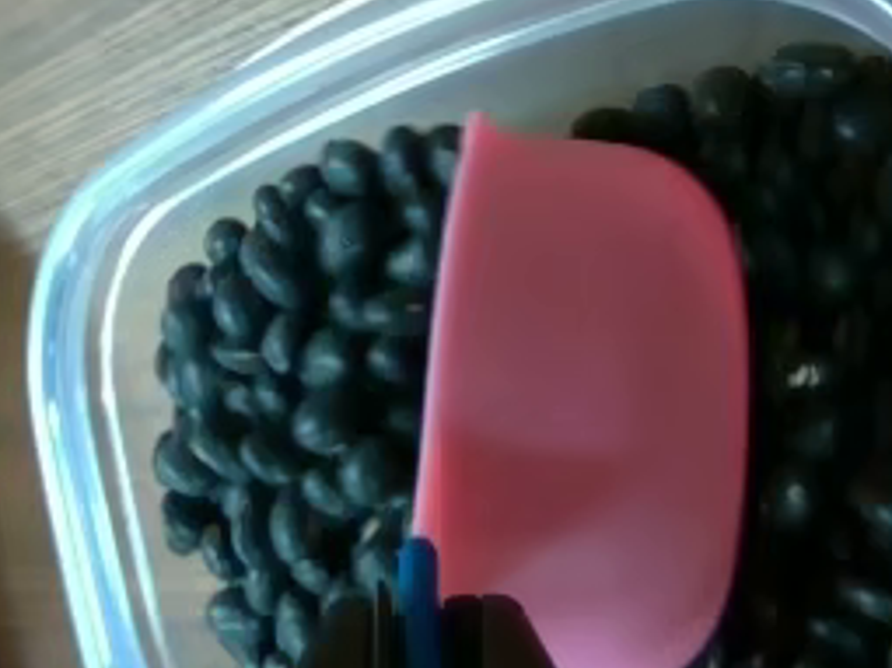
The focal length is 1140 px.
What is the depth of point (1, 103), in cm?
32.4
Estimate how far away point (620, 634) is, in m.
0.13
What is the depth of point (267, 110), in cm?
15.5
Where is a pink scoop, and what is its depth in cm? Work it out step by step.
Location: (575, 515)
Opposite edges: (429, 398), (746, 431)
Span in pixels = √((746 − 429)² + (431 − 398)²) = 319 px
Physical span ≈ 3.8 cm
Depth = focal length × physical span ÷ span in pixels = 1140 × 3.8 ÷ 319 = 13.6 cm
